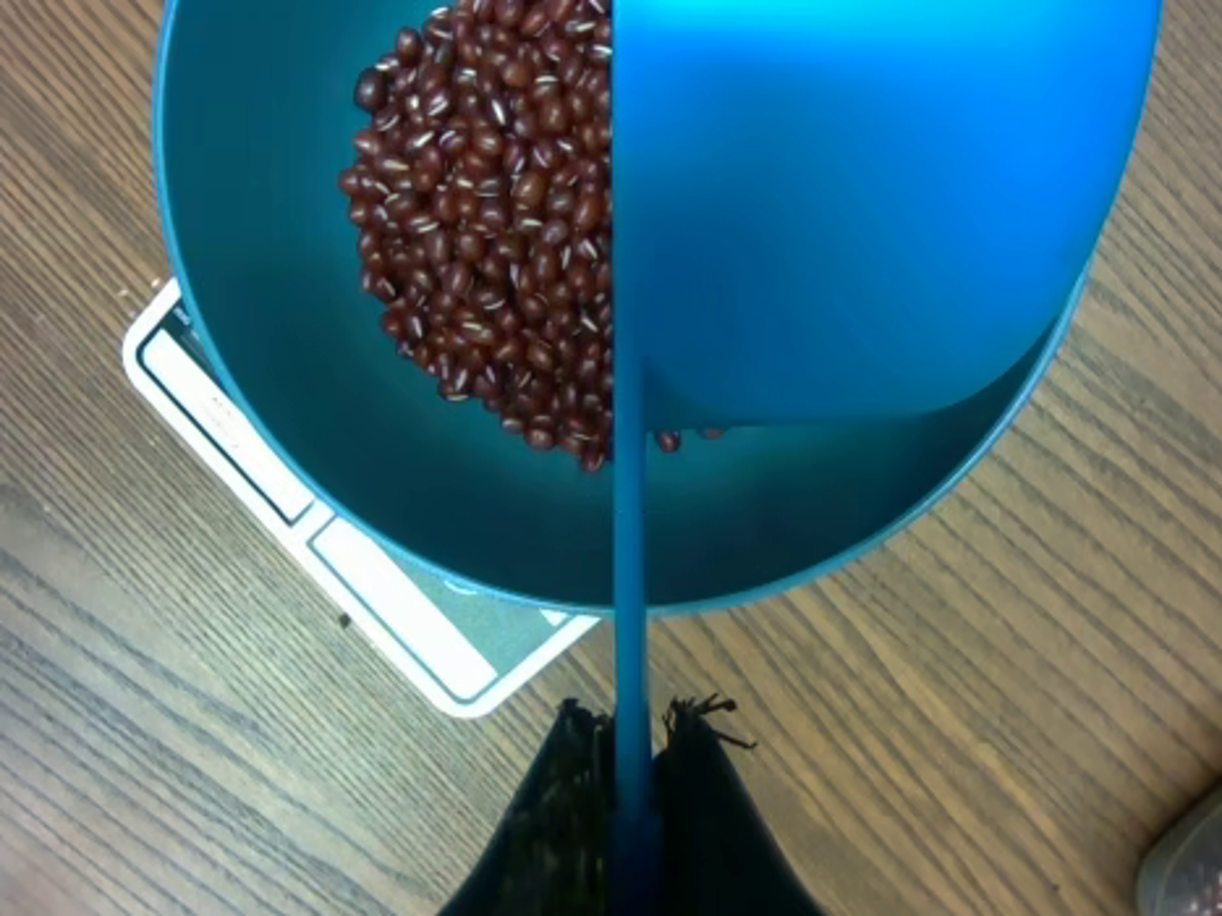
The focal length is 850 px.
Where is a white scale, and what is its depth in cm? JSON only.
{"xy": [469, 645], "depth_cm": 24.6}
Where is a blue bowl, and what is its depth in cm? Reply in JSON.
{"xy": [778, 501], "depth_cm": 18.4}
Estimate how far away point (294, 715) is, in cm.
26.8
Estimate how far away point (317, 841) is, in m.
0.273
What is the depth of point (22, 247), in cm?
25.6
